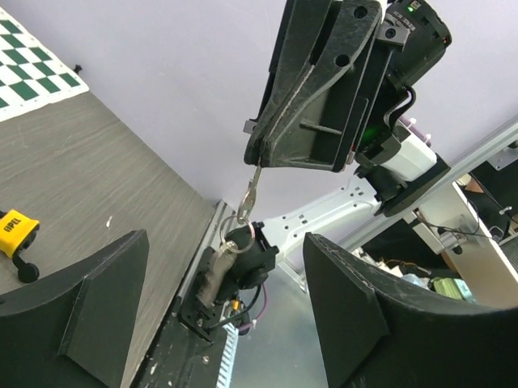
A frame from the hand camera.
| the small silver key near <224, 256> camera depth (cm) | 55.1 |
